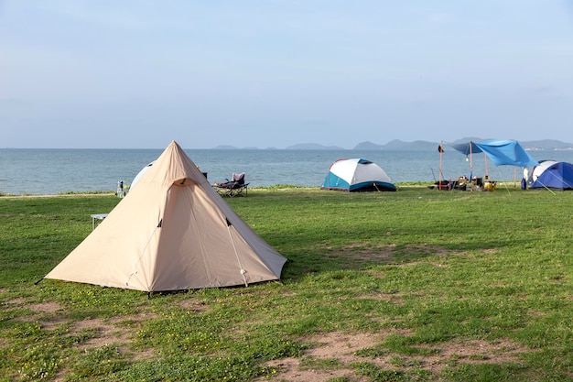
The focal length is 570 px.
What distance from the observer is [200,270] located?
810 centimetres

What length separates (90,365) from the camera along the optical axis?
5328mm

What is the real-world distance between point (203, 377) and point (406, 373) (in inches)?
70.5

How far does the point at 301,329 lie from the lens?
627 cm

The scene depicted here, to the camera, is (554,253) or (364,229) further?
(364,229)

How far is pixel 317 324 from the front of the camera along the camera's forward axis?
6.46m

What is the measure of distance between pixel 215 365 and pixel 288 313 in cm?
179

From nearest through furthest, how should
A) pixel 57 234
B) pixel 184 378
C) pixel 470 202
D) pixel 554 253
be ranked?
1. pixel 184 378
2. pixel 554 253
3. pixel 57 234
4. pixel 470 202

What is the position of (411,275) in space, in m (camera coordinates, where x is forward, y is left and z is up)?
(8.85, -1.93, -1.30)

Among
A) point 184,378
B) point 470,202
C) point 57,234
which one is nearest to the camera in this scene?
point 184,378

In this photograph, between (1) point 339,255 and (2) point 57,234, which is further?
(2) point 57,234

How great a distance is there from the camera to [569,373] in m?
5.05

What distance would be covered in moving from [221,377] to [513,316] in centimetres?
356

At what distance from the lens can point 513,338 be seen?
19.4 ft

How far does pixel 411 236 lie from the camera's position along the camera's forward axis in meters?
12.4

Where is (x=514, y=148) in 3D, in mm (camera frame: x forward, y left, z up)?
(23672, -9417, 1736)

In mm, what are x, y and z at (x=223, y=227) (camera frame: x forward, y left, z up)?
(8445, 922, -539)

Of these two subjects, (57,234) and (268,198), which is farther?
(268,198)

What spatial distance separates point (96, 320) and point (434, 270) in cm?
517

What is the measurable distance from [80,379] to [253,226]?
909cm

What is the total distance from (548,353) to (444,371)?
1.16m

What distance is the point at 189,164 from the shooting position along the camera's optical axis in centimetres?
875

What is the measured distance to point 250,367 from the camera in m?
5.25
